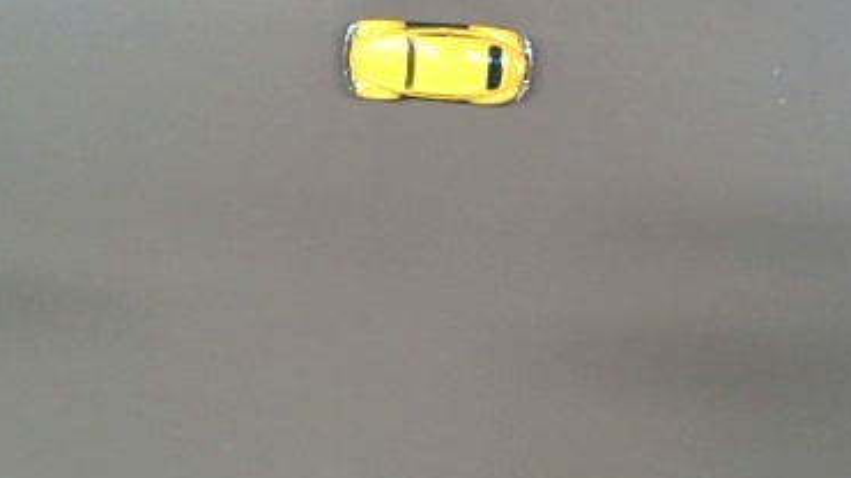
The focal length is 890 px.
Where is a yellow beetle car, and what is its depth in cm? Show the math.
Pixel: (399, 58)
Opposite edges: (343, 57), (531, 66)
Apparent size = sqrt((531 - 343)^2 + (66 - 57)^2) = 188 px
Physical size: about 11.1 cm
Depth = focal length * physical size / apparent size = 890 * 11.1 / 188 = 52.5 cm
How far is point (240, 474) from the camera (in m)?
0.606
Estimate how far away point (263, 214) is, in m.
0.568
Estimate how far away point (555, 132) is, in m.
0.557
